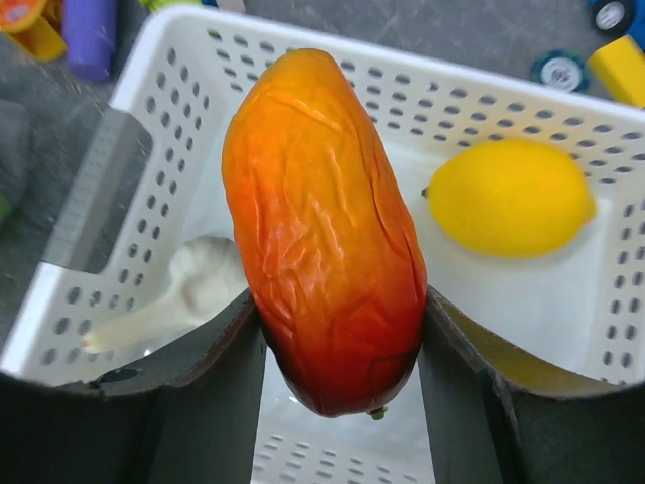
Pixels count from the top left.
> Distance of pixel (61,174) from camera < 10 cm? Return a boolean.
False
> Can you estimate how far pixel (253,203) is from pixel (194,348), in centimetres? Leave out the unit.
4.5
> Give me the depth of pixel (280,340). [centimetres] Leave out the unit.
11.9
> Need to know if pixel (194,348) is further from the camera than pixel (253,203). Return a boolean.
False
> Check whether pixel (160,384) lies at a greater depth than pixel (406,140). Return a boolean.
False
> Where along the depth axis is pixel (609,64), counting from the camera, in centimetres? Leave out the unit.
27.9
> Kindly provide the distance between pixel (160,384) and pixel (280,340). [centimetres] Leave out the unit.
5.2
